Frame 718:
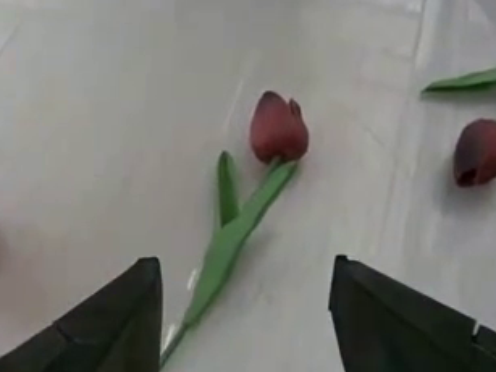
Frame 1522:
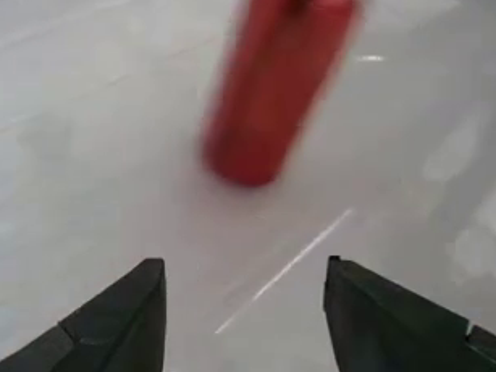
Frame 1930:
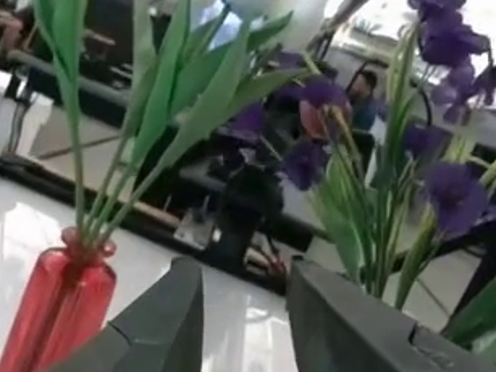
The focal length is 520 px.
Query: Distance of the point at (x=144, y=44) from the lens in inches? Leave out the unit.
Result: 13.2
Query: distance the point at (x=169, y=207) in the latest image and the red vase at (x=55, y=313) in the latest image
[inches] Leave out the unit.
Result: 31.2
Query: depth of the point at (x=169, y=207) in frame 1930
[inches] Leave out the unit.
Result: 43.3
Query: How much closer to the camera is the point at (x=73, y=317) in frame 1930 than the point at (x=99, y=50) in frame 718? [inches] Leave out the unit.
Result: 3.7
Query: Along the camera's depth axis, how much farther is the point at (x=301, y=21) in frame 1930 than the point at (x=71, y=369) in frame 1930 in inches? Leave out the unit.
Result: 9.9
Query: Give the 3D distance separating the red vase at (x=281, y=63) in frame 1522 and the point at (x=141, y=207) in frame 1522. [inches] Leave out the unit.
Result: 4.3
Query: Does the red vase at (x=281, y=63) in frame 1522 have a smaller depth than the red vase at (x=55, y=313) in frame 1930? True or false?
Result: true
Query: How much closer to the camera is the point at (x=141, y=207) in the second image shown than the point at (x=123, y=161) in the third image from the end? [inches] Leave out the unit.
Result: 2.7
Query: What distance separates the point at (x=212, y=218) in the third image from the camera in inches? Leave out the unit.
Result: 33.3
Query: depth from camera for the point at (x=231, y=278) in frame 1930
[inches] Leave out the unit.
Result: 30.8
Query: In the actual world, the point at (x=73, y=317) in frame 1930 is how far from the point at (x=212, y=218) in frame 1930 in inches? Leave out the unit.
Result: 21.0
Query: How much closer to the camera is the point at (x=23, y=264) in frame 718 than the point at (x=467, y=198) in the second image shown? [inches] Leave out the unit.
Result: 2.4
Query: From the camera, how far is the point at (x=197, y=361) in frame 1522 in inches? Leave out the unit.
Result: 9.5
